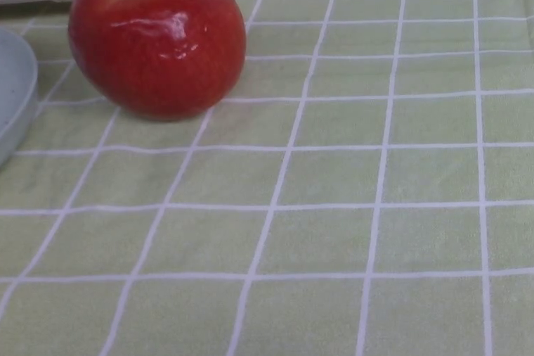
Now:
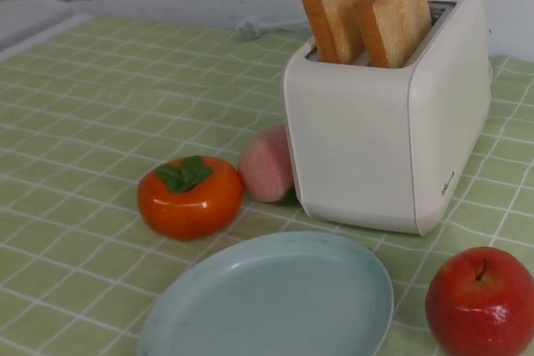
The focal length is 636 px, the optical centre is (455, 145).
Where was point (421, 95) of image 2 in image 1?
out of view
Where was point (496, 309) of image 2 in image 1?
[165, 14]
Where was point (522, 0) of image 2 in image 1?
out of view
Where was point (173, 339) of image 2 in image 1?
out of view
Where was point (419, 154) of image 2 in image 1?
out of view
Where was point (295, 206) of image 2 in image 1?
out of view
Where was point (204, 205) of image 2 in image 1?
out of view
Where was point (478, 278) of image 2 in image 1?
out of view
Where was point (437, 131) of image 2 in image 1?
out of view
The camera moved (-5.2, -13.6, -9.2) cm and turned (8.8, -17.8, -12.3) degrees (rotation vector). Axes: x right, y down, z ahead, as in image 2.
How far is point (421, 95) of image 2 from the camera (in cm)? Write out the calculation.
Match in image 1: out of view, so can't triangulate
Depth ≈ 48.0 cm
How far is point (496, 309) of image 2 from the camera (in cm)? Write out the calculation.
Match in image 1: (165, 14)
Lens distortion: small
Corrected for the turn = (165, 14) rotated by (-8.8, 17.8, 12.3) degrees = (403, 87)
Parallax in y = 87 − 309 = -222 px
Pixels from centre = 87 − 145 = -58 px
Depth = (focal length × move down − pixels from centre × move ahead) ÷ parallax = (636 × (-13.6) − (-58) × (-9.2)) ÷ (-222) = (-8649.6 − 533.6) ÷ (-222) = -9183.2 ÷ (-222) = 41.4 cm
